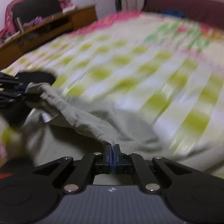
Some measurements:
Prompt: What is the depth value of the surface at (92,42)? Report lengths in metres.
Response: ~0.606 m.

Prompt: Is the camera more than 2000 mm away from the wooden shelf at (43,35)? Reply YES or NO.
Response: NO.

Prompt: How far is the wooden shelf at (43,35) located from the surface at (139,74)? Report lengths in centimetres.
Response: ~126.2 cm.

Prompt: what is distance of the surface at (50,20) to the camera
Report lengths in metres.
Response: ~1.131 m.

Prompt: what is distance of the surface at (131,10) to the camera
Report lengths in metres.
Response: ~1.888 m.

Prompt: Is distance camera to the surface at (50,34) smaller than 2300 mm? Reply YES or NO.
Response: YES.

